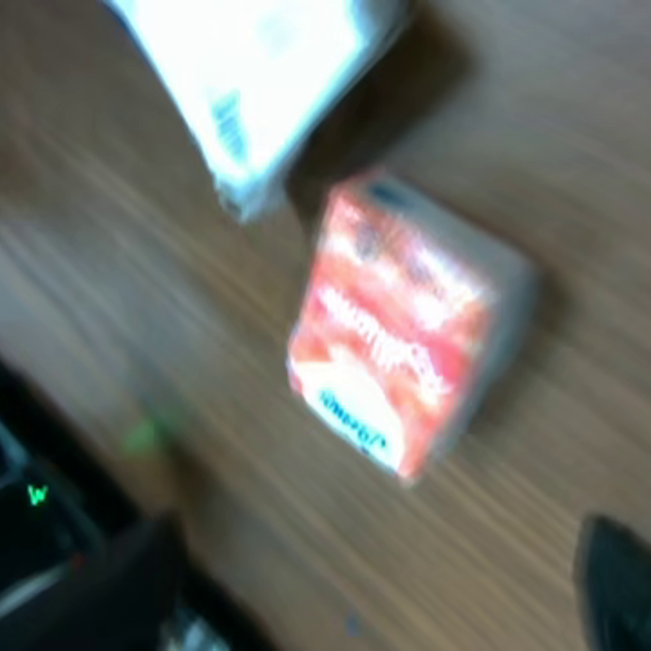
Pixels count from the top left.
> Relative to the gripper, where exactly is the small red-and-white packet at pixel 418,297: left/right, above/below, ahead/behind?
Right by 0.009 m, then up by 0.016 m, then forward by 0.065 m.
